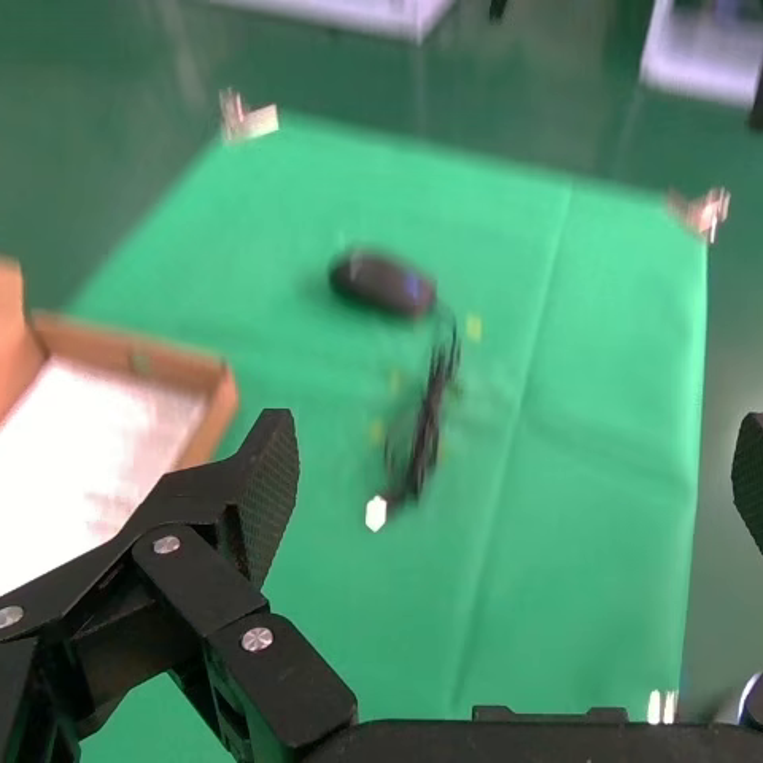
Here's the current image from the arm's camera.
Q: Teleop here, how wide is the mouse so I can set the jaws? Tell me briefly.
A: Around 0.050 metres, I'd say.
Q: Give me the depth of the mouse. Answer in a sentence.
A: That's 0.621 metres.
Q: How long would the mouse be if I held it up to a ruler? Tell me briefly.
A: around 0.096 metres
